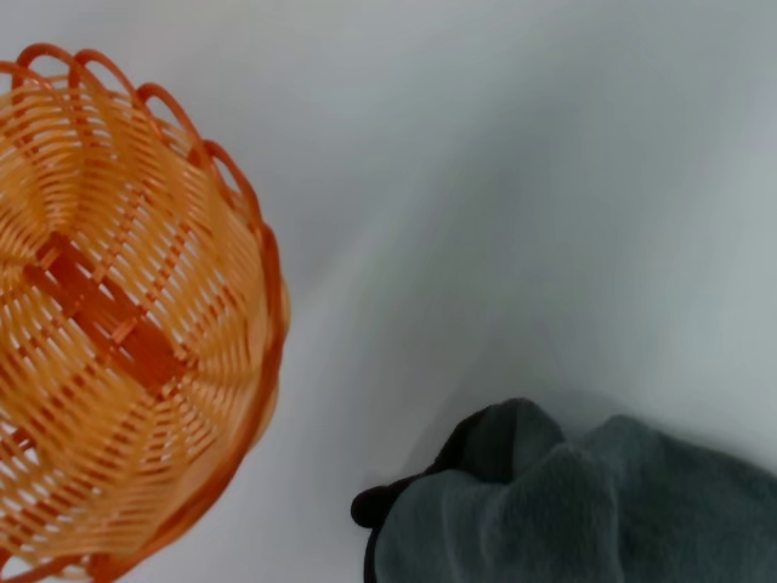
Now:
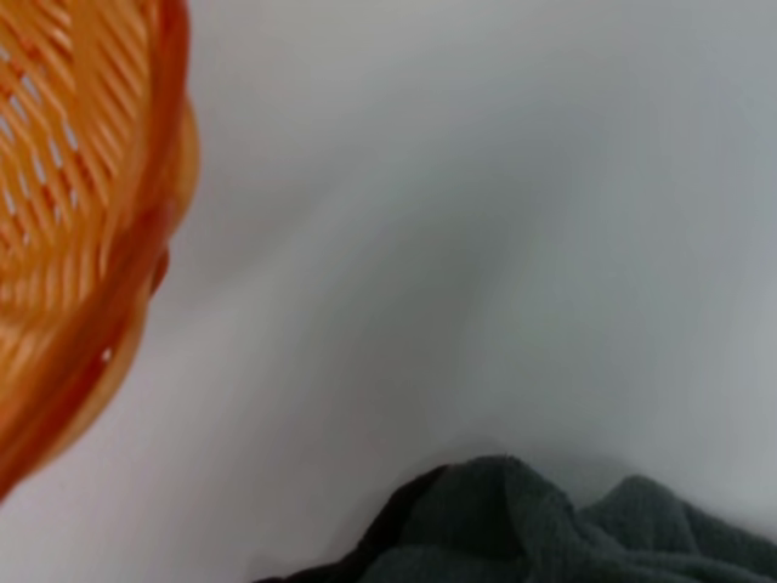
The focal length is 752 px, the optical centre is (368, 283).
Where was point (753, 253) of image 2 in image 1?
[683, 229]
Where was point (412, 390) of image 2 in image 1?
[448, 359]
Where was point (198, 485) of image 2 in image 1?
[317, 437]
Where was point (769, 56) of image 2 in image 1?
[685, 77]
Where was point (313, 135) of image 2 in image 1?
[357, 190]
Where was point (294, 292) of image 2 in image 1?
[359, 302]
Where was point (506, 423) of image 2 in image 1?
[516, 373]
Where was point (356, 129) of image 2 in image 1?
[385, 181]
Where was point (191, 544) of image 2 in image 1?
[318, 474]
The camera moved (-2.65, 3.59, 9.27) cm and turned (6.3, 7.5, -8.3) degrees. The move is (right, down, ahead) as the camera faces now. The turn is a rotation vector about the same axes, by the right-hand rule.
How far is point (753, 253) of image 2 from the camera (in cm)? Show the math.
Same point in image 1: (683, 229)
Lens distortion: small
With the camera's turn undone = (683, 229) rotated by (-6.3, -7.5, 8.3) degrees = (572, 349)
Shift in x = 572 − 753 = -181 px
Pixels from centre = 572 − 368 = 204 px
Depth = (focal length × move right − pixels from centre × move ahead) / shift = (752 × (-2.65) − 204 × 9.27) / (-181) = (-1992.8 − 1891.08) / (-181) = -3883.88 / (-181) = 21.5 cm
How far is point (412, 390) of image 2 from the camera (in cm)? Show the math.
Same point in image 1: (448, 359)
Lens distortion: small
With the camera's turn undone = (448, 359) rotated by (-6.3, -7.5, 8.3) degrees = (332, 447)
Shift in x = 332 − 412 = -80 px
Pixels from centre = 332 − 368 = -36 px
Depth = (focal length × move right − pixels from centre × move ahead) / shift = (752 × (-2.65) − (-36) × 9.27) / (-80) = (-1992.8 − (-333.72)) / (-80) = -1659.08 / (-80) = 20.7 cm
